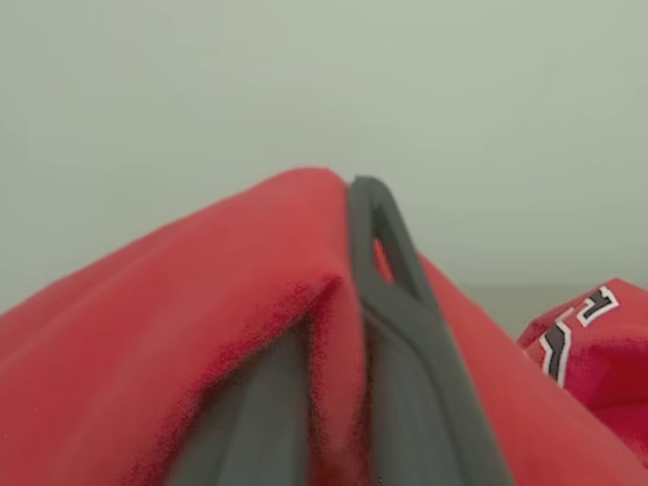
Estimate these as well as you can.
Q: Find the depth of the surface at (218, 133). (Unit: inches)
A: 30.8 in.
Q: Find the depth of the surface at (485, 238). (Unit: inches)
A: 34.4 in.
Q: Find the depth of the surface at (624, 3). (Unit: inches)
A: 29.6 in.
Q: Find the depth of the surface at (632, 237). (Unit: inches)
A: 34.9 in.
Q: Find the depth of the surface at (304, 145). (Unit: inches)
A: 31.4 in.
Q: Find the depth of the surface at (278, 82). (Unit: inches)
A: 30.1 in.
